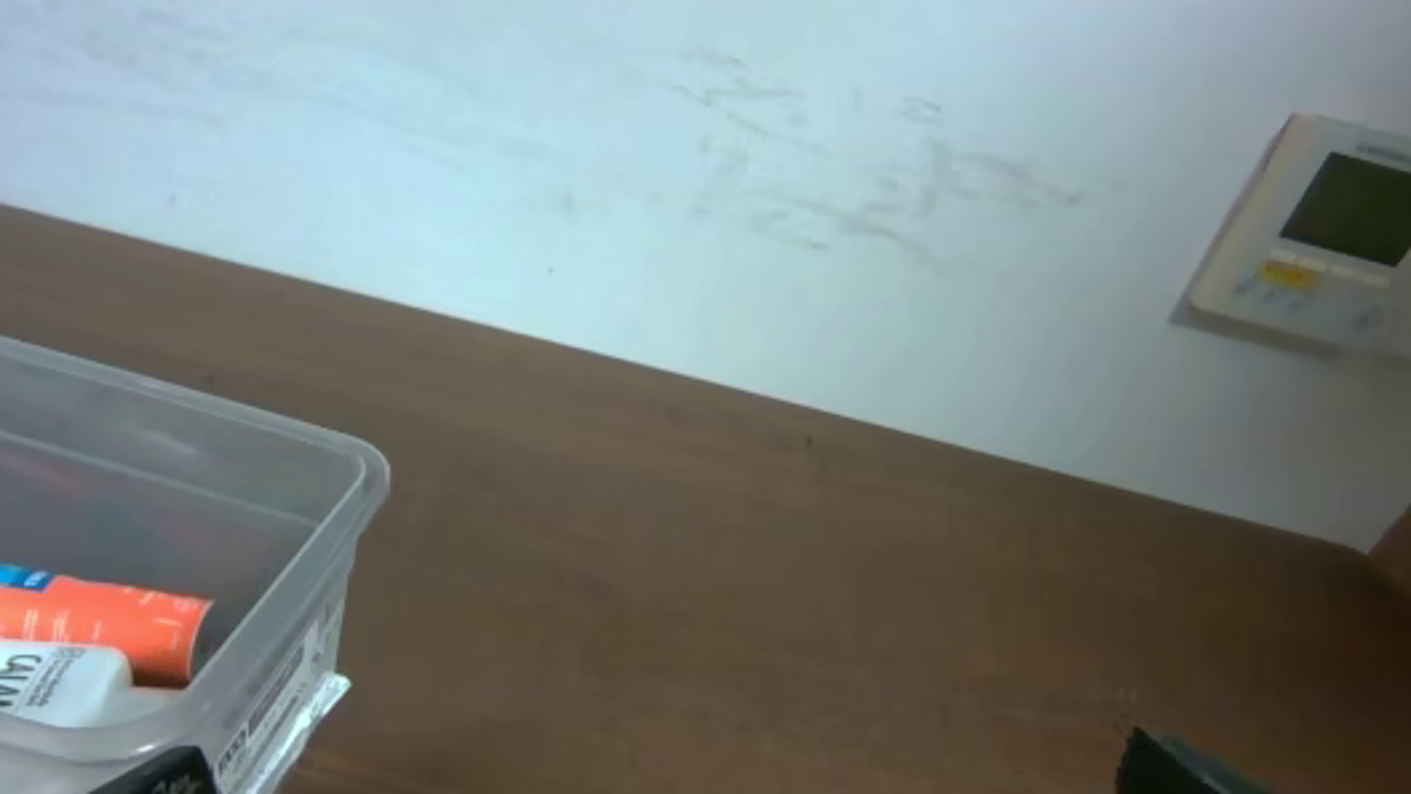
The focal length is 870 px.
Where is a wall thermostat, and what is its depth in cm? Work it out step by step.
Position in the image: (1350, 263)
Edges: (1339, 343), (1389, 135)
Span in the image = sqrt((1389 - 1339)^2 + (343 - 135)^2) = 214 px
Physical span ≈ 13.2 cm
Distance = focal length * physical span / span in the image = 870 * 13.2 / 214 = 53.7 cm
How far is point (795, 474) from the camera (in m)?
0.542
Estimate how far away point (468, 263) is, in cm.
60.5
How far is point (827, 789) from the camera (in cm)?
32.7
